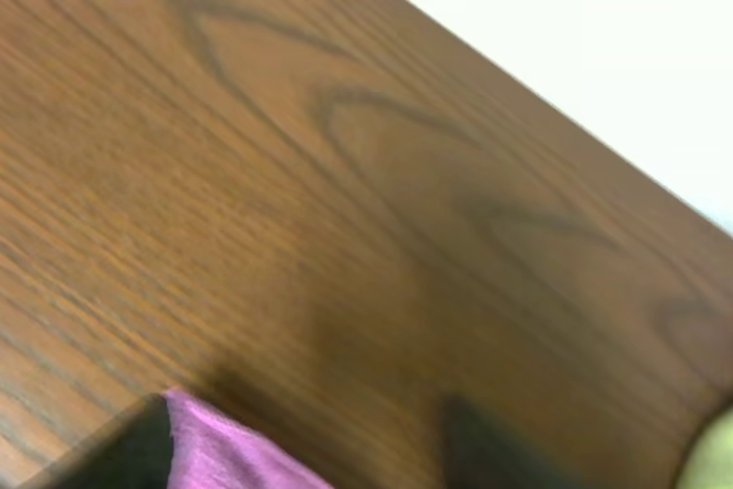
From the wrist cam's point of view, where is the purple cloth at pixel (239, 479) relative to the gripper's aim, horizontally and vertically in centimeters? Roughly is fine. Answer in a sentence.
Move the gripper 3 cm to the left and 9 cm down.
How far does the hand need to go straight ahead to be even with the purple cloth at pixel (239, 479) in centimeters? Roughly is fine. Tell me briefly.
6 cm more.
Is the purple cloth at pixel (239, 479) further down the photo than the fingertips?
Yes.
